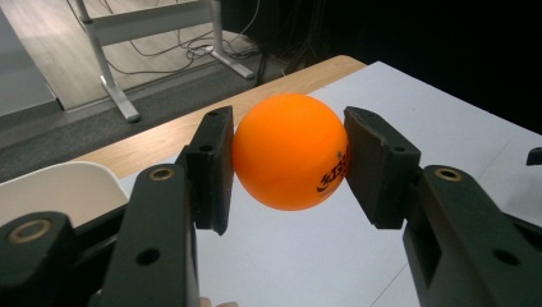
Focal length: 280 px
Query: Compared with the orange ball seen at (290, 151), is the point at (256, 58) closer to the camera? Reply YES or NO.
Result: NO
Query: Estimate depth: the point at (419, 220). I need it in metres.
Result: I'd say 0.076 m.
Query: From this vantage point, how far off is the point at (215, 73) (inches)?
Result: Depth: 76.6 in.
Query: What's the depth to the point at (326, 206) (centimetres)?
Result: Roughly 34.8 cm from the viewpoint.
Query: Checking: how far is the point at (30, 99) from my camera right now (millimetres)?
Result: About 1456 mm.
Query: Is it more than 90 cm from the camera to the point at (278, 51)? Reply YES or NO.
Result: YES
